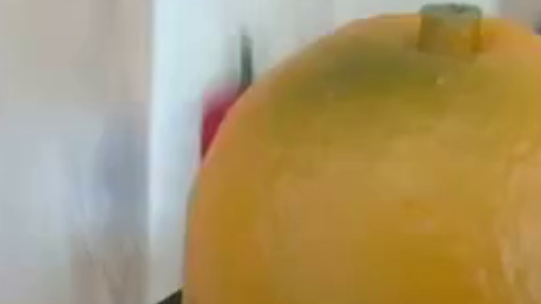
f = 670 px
the yellow-orange lemon-like fruit at (438, 280) depth from viewpoint:
5.3 cm.
camera-to-pixel (432, 79) distance:
6.1 cm.
depth at pixel (133, 81):
16.7 cm.
d(pixel (504, 211), the yellow-orange lemon-like fruit at (438, 280)):
0.8 cm.
pixel (432, 79)–pixel (267, 139) distance:
1.6 cm.
depth of pixel (504, 211):
5.4 cm.
pixel (267, 139) depth value:
6.2 cm.
pixel (374, 9) or pixel (203, 282) in front:
Pixel (203, 282).
